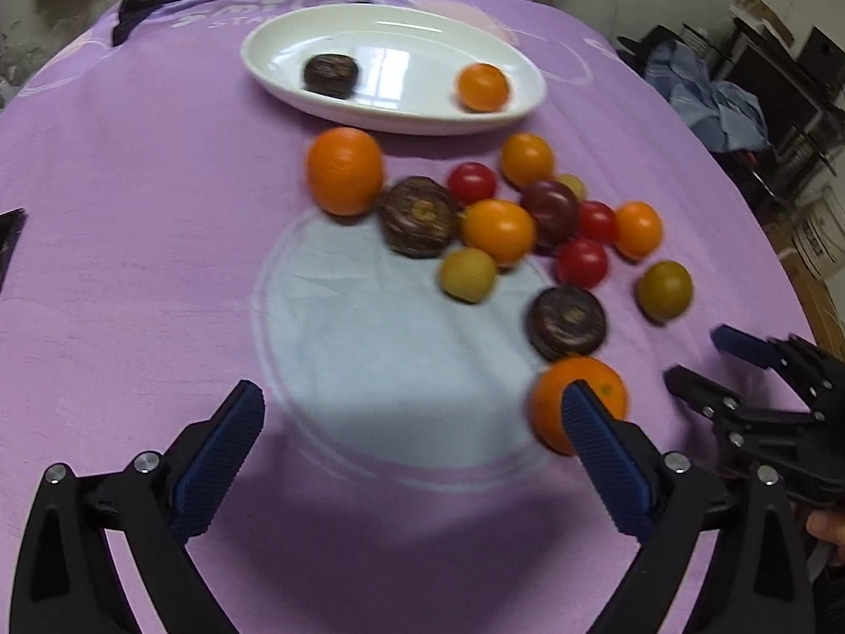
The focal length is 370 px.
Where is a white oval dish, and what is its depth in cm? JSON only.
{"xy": [411, 55], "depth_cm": 31.0}
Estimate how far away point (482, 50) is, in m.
0.325
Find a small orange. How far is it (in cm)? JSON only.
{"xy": [495, 226], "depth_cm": 17.5}
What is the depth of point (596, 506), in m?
0.131
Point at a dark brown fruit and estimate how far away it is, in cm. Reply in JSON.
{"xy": [418, 210], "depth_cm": 18.1}
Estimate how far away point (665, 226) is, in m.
0.248
